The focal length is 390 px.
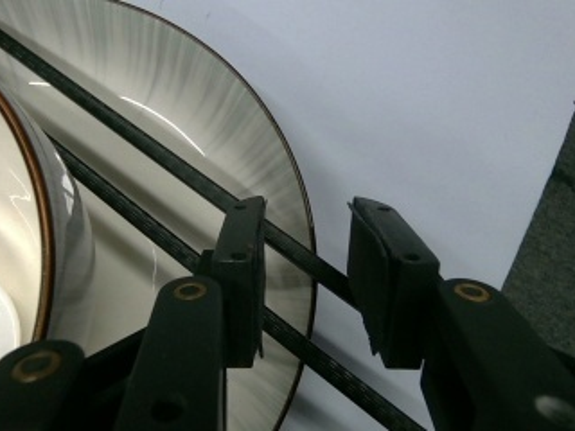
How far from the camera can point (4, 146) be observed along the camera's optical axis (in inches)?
4.14

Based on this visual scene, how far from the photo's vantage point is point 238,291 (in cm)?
7.3

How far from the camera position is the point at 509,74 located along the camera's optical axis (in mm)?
176

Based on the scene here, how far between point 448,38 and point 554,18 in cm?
5.5

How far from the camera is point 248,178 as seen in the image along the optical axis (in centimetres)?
12.7

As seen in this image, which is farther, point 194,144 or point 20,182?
point 194,144

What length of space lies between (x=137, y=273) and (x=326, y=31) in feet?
0.412

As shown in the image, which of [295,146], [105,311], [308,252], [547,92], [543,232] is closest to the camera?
[308,252]

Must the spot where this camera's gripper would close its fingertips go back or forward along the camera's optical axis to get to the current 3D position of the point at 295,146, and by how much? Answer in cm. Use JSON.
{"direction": "forward", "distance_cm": 4.4}

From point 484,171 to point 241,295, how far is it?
5.24 inches

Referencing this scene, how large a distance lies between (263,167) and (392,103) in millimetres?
73

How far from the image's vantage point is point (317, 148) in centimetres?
15.7

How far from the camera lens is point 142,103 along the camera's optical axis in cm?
13.7

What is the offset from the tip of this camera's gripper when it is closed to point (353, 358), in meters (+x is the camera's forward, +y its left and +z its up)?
(0.031, -0.019, -0.046)

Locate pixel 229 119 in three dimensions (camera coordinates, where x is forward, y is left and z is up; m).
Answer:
(0.128, 0.019, 0.032)

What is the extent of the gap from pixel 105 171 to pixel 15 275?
4.3 centimetres

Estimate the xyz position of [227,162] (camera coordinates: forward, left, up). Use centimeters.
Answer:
(13.1, 2.0, 1.8)

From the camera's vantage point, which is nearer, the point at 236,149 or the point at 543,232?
the point at 236,149

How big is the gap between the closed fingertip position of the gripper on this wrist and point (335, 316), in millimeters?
47

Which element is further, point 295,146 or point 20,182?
point 295,146

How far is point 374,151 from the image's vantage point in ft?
0.526

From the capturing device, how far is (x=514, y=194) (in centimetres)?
16.4

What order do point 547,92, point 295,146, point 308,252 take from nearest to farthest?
point 308,252 < point 295,146 < point 547,92

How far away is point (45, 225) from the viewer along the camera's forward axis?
6.7 centimetres

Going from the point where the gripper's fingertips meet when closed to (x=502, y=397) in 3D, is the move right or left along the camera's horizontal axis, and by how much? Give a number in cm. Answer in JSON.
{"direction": "right", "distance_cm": 2.2}

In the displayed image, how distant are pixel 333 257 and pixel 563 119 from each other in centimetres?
12.2

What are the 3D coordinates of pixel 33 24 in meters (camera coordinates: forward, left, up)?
(0.126, 0.085, 0.064)
